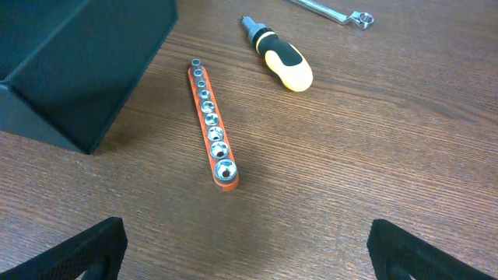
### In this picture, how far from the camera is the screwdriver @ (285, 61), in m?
Approx. 0.217 meters

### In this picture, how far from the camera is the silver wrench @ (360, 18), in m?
Approx. 0.288 meters

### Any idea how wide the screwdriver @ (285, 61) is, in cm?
Approx. 2.5 centimeters

